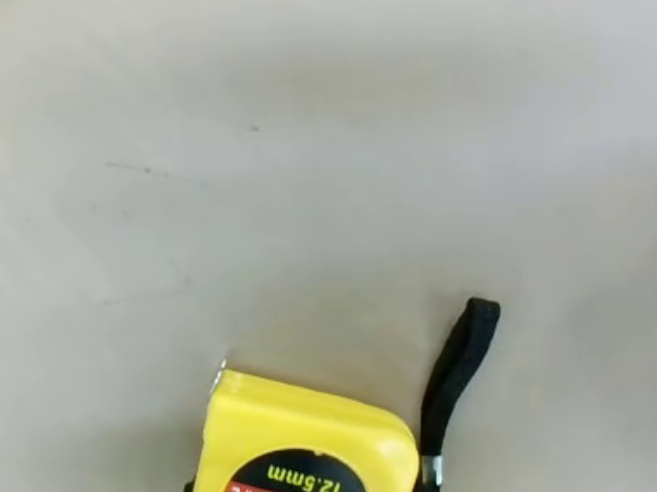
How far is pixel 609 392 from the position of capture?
17.8 cm

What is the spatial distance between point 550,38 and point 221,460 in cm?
14.1

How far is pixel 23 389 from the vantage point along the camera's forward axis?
0.167 meters

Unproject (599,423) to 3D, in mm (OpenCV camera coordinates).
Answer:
(87, 53, 180)

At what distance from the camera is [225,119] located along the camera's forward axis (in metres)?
0.156

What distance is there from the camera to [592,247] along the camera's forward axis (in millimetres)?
169

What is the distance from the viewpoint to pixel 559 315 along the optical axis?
0.565 ft

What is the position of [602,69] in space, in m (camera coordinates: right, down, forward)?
(0.076, -0.050, 0.159)

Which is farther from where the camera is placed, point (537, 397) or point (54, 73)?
point (537, 397)

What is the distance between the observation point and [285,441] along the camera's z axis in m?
0.152

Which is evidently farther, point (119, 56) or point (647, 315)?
point (647, 315)

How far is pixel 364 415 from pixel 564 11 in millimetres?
123

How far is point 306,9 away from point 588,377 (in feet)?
0.431

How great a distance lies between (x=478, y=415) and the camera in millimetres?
177

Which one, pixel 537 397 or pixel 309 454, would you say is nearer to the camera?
pixel 309 454

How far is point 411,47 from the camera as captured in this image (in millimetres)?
155

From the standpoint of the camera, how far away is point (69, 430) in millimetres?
170

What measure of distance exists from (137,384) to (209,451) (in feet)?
0.106

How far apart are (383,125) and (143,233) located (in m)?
0.068

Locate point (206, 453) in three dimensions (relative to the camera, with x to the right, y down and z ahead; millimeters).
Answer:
(-31, 53, 153)

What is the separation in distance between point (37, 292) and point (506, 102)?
0.137 m
